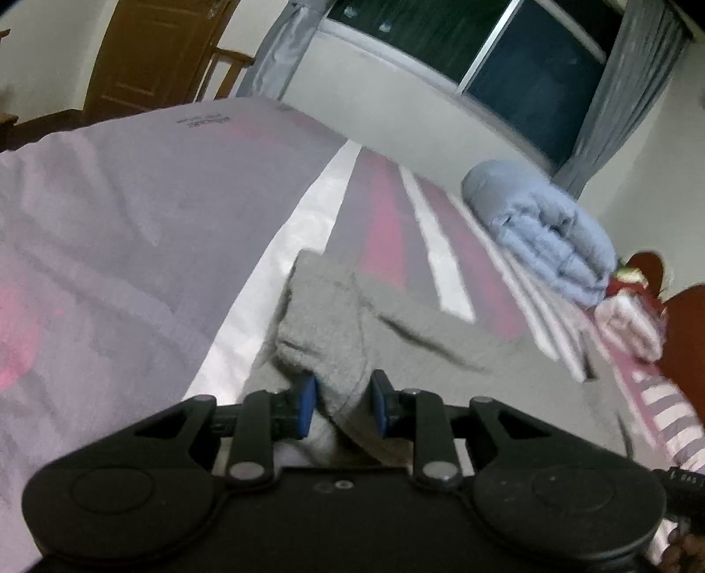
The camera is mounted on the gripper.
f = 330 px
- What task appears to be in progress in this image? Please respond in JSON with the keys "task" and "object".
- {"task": "manipulating a piece of fabric on a bed with a gripper", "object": "grey cloth or garment"}
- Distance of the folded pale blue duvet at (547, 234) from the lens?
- 33.2 inches
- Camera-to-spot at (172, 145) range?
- 14.3 inches
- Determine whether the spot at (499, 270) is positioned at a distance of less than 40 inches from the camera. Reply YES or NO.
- YES
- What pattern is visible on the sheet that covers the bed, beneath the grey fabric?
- White and pink stripes on a greyish-purple ground.
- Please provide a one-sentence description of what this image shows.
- A black two-fingered gripper is positioned at a grey piece of fabric lying on a bed, with a bundled light blue quilt, a curtained window and a brown door in the background.
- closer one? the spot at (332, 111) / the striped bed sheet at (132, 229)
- the striped bed sheet at (132, 229)
